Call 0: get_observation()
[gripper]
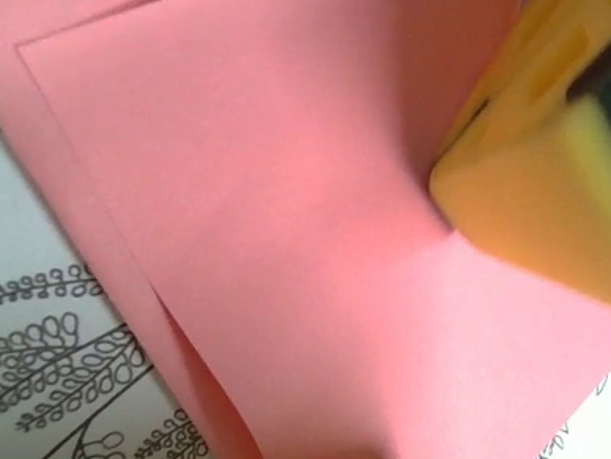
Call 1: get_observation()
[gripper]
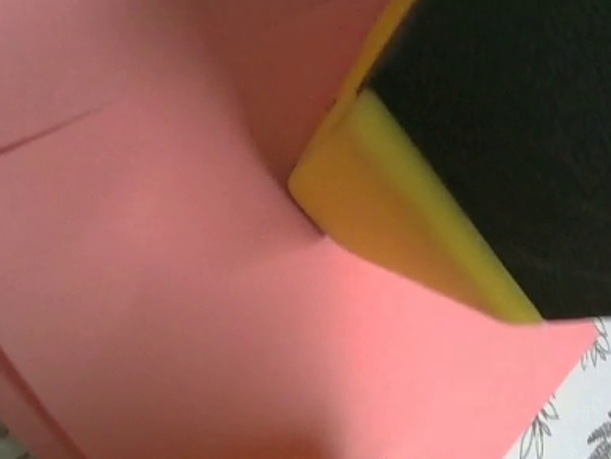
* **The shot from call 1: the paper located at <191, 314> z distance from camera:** 9.1 centimetres
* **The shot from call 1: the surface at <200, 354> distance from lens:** 9.1 centimetres
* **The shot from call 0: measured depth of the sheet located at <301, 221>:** 8.5 centimetres
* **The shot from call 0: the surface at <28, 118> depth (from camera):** 7.1 centimetres
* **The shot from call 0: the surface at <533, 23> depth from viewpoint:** 8.8 centimetres
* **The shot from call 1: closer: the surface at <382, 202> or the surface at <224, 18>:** The surface at <382, 202>
